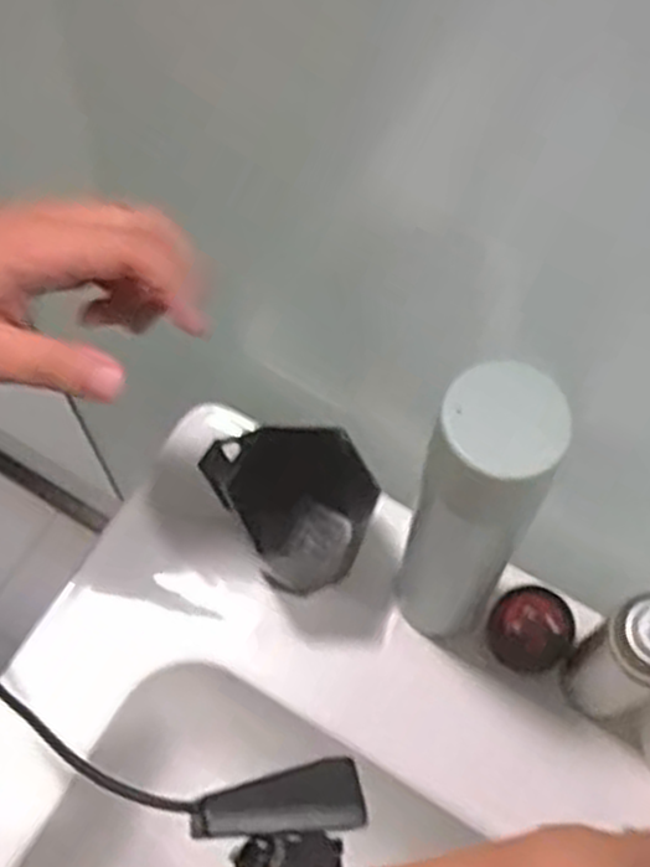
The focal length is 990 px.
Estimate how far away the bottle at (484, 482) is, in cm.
48.2
